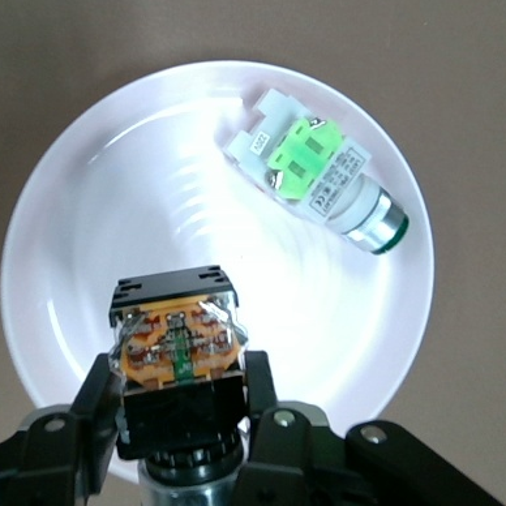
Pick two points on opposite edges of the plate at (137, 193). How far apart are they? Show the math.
Real size ≈ 17.8 cm
Edge pixels: (11, 222), (431, 260)
Apparent size = √((431 − 11)² + (260 − 222)²) = 422 px
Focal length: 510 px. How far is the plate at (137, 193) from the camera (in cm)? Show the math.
Depth = focal length × real size ÷ apparent size = 510 × 17.8 ÷ 422 = 21.5 cm
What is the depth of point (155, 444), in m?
0.129
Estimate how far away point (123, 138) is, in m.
0.204
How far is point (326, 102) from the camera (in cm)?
21.1
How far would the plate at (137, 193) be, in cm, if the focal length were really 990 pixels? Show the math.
Depth = focal length × real size ÷ apparent size = 990 × 17.8 ÷ 422 = 41.8 cm
